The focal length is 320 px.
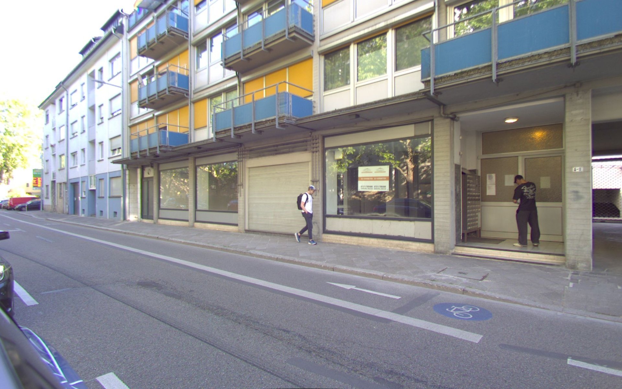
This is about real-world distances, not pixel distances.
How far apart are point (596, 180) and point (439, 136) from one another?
10.1 ft

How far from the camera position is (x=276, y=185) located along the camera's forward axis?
1194 centimetres

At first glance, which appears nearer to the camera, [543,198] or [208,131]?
[543,198]

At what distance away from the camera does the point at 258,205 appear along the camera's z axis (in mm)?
12566

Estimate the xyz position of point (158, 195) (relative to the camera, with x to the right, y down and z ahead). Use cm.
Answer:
(-840, 12, 1840)

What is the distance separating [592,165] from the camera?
19.8 ft

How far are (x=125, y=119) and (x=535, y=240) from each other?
2286cm

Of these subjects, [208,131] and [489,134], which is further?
[208,131]

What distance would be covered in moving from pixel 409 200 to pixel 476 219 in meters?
9.85

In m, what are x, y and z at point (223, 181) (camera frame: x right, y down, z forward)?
(-5.57, -0.81, 21.66)

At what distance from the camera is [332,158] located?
35.4 feet

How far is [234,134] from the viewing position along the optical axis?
11.2 m

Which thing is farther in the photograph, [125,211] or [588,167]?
[125,211]

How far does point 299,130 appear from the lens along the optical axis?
1059 centimetres

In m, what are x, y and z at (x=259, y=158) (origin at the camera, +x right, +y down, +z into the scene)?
(-1.78, -1.33, 12.50)

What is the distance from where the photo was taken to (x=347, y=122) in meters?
9.57

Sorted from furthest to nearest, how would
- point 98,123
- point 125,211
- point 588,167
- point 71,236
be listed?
point 98,123
point 125,211
point 71,236
point 588,167

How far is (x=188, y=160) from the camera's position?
628 inches

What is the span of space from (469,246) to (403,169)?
762 centimetres

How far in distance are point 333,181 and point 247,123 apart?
11.2 feet

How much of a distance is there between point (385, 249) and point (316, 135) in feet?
13.7

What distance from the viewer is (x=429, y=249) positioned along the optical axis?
817cm

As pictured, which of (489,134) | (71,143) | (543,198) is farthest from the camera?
(71,143)
